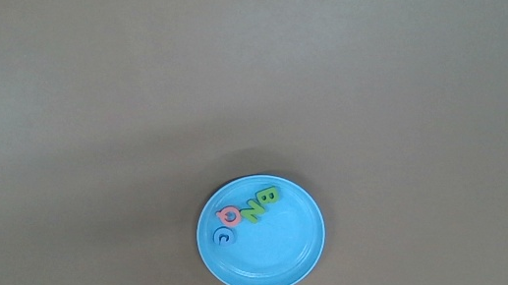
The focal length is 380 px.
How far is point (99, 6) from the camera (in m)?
0.523
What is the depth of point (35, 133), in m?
0.571
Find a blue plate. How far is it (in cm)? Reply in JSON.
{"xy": [259, 235], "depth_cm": 61.0}
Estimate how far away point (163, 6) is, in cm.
52.3
